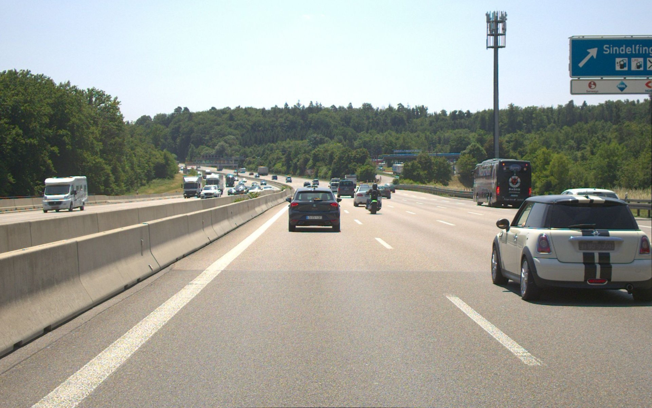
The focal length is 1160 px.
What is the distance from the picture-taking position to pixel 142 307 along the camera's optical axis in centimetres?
1454

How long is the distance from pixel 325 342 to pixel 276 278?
751 centimetres

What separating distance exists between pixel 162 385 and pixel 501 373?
2793 mm

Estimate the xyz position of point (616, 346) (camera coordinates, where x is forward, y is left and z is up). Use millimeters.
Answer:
(11245, -2829, -1406)

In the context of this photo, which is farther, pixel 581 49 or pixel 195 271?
pixel 581 49

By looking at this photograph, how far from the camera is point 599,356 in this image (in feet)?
35.1

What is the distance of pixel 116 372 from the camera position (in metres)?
9.64

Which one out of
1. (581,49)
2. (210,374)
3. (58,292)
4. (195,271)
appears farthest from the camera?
(581,49)

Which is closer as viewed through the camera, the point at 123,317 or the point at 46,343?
the point at 46,343

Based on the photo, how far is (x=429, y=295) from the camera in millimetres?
16226

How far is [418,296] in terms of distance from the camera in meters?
16.2

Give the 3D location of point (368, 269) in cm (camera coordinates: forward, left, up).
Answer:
(2128, -82, -126)

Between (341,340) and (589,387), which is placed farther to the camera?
(341,340)

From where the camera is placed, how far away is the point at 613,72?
193 feet

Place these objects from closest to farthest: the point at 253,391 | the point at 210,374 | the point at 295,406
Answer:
the point at 295,406 < the point at 253,391 < the point at 210,374

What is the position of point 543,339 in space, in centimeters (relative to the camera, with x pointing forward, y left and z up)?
(1179, -223, -140)

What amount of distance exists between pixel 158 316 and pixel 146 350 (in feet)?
8.92

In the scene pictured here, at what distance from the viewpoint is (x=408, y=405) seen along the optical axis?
8.23 m

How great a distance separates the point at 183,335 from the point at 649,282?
541cm

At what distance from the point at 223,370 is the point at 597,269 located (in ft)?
18.8

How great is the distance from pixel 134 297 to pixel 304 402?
8015 mm

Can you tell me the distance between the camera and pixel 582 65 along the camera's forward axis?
58913 millimetres

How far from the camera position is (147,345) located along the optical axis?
36.5 feet
